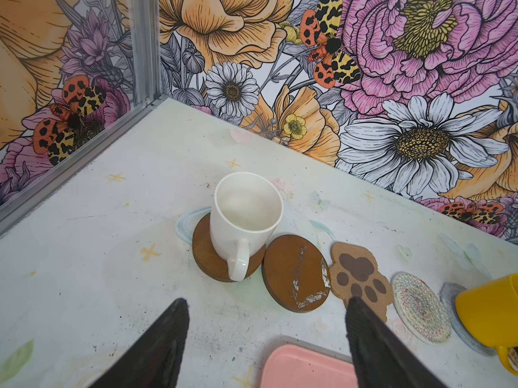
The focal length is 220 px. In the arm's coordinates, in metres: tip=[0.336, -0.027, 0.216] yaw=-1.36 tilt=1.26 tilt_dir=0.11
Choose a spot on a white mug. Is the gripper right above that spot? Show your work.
White mug: pixel (247, 208)
Where the gripper would land: (206, 376)
Error right in the image ≈ 0.016 m
Error up in the image ≈ 0.165 m
Image right, in the arm's axes = (cos(yaw), sin(yaw)) = (cos(-1.36), sin(-1.36)) = (0.209, -0.978)
Image up, in the arm's axes = (-sin(yaw), cos(yaw)) = (0.978, 0.209)
Move = error right · image right + error up · image up = 0.016 · (0.209, -0.978) + 0.165 · (0.978, 0.209) = (0.165, 0.019) m
Goal = tip + move = (0.336, -0.027) + (0.165, 0.019) = (0.501, -0.008) m
Distance to move = √(0.165² + 0.019²) = 0.166 m
Lined up (within 0.02 m)? 0.166 ≥ 0.02, so no
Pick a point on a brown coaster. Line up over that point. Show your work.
Brown coaster: pixel (294, 268)
Where the gripper would land: (206, 376)
Error right in the image ≈ 0.105 m
Error up in the image ≈ 0.120 m
Image right, in the arm's axes = (cos(yaw), sin(yaw)) = (cos(-1.36), sin(-1.36)) = (0.209, -0.978)
Image up, in the arm's axes = (-sin(yaw), cos(yaw)) = (0.978, 0.209)
Move = error right · image right + error up · image up = 0.105 · (0.209, -0.978) + 0.120 · (0.978, 0.209) = (0.139, -0.078) m
Goal = tip + move = (0.336, -0.027) + (0.139, -0.078) = (0.475, -0.105) m
Distance to move = √(0.139² + (-0.078)²) = 0.159 m
Lined up before the move (within 0.02 m)? 0.159 ≥ 0.02, so no
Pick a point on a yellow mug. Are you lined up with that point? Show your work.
Yellow mug: pixel (508, 313)
Where the gripper would land: (206, 376)
Error right in the image ≈ 0.403 m
Error up in the image ≈ 0.069 m
Image right, in the arm's axes = (cos(yaw), sin(yaw)) = (cos(-1.36), sin(-1.36)) = (0.209, -0.978)
Image up, in the arm's axes = (-sin(yaw), cos(yaw)) = (0.978, 0.209)
Move = error right · image right + error up · image up = 0.403 · (0.209, -0.978) + 0.069 · (0.978, 0.209) = (0.152, -0.380) m
Goal = tip + move = (0.336, -0.027) + (0.152, -0.380) = (0.488, -0.407) m
Distance to move = √(0.152² + (-0.380)²) = 0.409 m
Lined up (within 0.02 m)? 0.409 ≥ 0.02, so no
